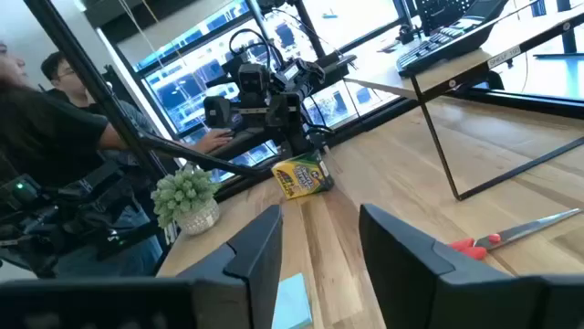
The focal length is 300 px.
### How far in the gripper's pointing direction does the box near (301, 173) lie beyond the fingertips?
42.3 cm along the approach axis.

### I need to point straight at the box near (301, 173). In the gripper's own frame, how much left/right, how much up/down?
It's 0.6 cm left and 15.3 cm down in the gripper's frame.

